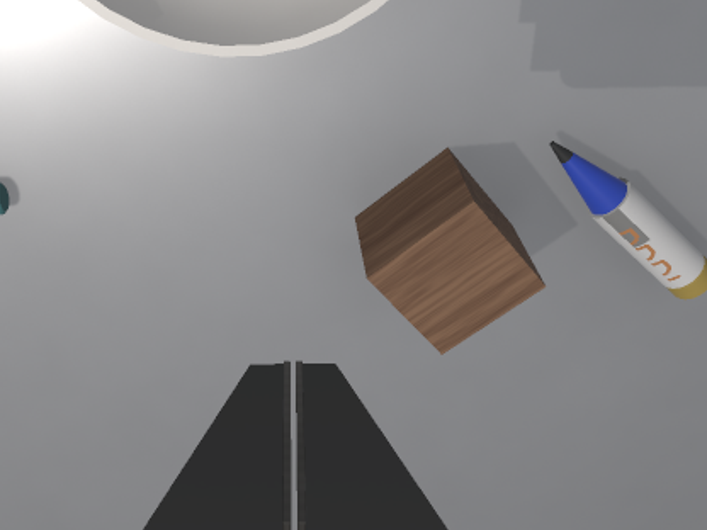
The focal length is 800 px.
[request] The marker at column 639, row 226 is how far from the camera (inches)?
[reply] Roughly 11.2 in from the viewpoint.
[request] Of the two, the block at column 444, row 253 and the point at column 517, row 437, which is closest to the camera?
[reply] It's the block at column 444, row 253.
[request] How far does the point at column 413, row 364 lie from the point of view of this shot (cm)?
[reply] 33.1 cm from the camera.
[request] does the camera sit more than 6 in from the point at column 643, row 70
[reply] yes
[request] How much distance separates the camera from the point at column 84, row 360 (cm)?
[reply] 31.5 cm, roughly.
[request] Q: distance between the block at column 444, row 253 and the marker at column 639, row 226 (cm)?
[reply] Looks like 7.7 cm.
